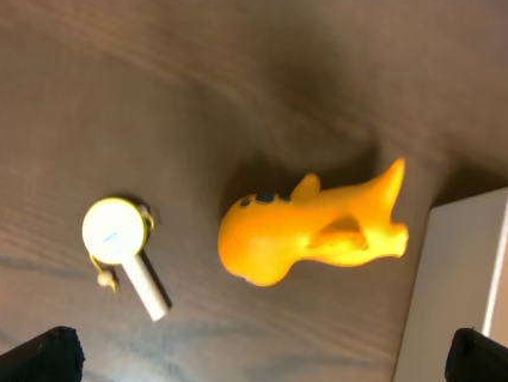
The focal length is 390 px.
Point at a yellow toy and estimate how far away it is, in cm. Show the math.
Location: (329, 226)
Endpoints: (219, 244), (392, 207)
Size in the image = √((392 - 219)² + (244 - 207)²) = 177 px
Physical size ≈ 12.9 cm
Depth = focal length × physical size / size in the image = 390 × 12.9 / 177 = 28.4 cm
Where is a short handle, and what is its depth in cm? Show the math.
Location: (138, 272)
Endpoints: (130, 257), (162, 316)
Size in the image = √((162 - 130)² + (316 - 257)²) = 67 px
Physical size ≈ 5.2 cm
Depth = focal length × physical size / size in the image = 390 × 5.2 / 67 = 30.3 cm
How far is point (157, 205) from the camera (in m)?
0.324
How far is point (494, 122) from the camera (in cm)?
37.1
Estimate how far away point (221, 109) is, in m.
0.342
